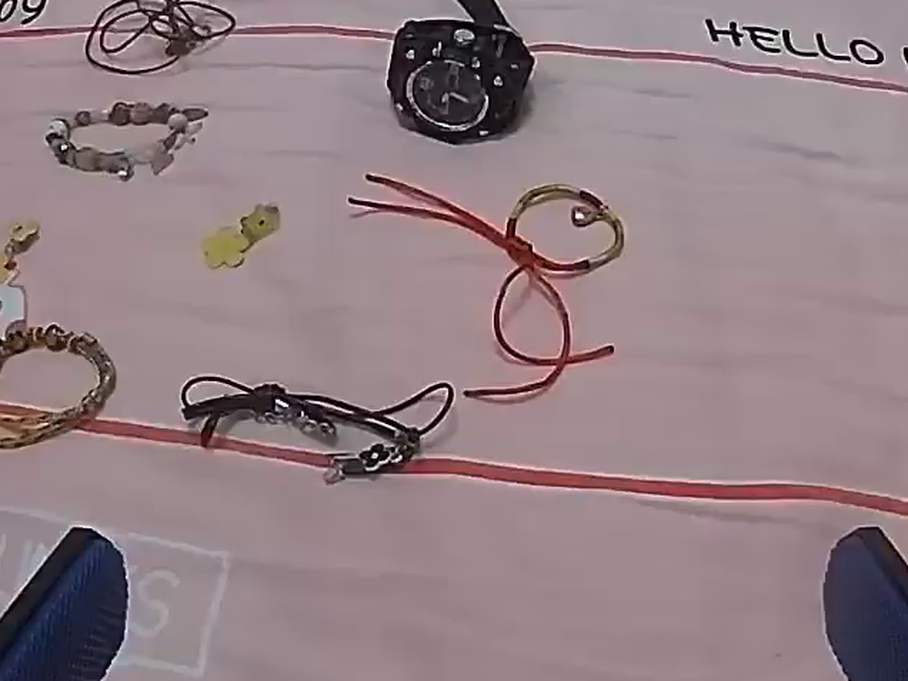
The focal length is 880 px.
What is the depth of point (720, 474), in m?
0.29
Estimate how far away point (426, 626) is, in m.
0.27
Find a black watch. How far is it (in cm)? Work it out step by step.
Location: (458, 74)
Endpoints: (409, 21), (519, 114)
Size in pixels = sqrt((519 - 409)**2 + (114 - 21)**2) = 144 px
Actual size ~ 6.8 cm
Depth = focal length * actual size / size in pixels = 880 * 6.8 / 144 = 41.6 cm
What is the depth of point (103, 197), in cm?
38.1
